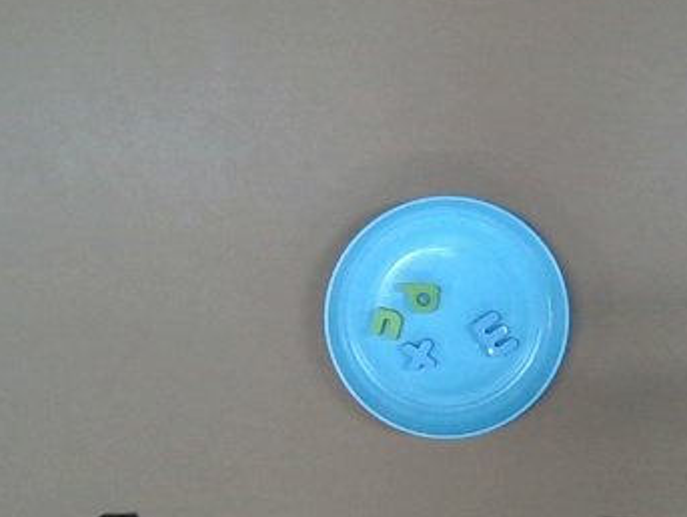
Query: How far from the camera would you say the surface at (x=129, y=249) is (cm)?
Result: 67.3 centimetres
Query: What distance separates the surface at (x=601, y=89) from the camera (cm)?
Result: 62.9 centimetres
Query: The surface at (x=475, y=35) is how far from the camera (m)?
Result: 0.635 metres
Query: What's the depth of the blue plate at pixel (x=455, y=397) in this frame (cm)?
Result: 64.9 centimetres
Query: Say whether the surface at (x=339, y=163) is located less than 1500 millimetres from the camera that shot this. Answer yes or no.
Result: yes
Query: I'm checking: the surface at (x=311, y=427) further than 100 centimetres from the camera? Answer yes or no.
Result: no
